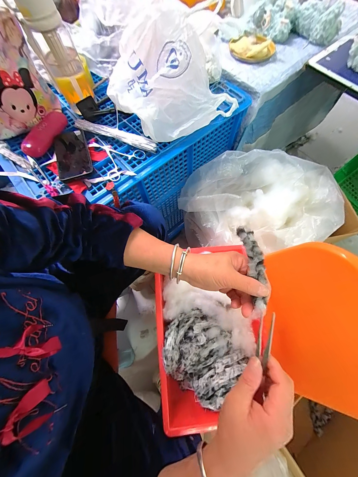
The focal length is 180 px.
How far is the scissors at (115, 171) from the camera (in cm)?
46.4
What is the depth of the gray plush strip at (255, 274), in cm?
25.9
